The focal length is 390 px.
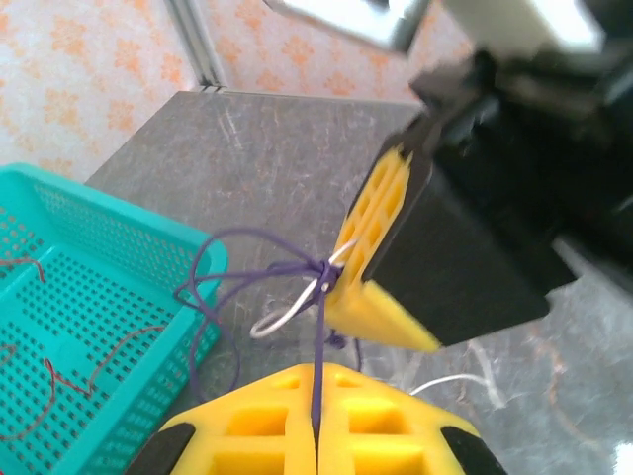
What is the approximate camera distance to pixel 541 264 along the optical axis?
111mm

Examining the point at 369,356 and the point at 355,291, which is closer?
the point at 355,291

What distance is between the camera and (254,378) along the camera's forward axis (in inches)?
13.42

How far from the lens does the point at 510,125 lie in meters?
0.10

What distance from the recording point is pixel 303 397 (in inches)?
2.91

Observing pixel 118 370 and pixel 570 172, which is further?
pixel 118 370

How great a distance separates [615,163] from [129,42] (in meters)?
0.69

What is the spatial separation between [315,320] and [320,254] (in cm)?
7.7

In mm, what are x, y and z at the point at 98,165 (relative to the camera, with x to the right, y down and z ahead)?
(-329, -112, 596)

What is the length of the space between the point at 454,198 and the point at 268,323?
0.30 meters

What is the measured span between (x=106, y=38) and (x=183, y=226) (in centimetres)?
42.4

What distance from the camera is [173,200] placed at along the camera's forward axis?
0.51 meters

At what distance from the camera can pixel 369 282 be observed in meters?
0.11

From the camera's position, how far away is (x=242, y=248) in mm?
438

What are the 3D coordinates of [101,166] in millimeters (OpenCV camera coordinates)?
(-324, -111, 596)

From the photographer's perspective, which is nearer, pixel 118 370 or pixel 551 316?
pixel 551 316

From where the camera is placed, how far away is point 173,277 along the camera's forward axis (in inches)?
14.76

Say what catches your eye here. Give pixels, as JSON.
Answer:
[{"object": "purple cable", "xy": [318, 332]}, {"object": "white cable", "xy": [303, 297]}]
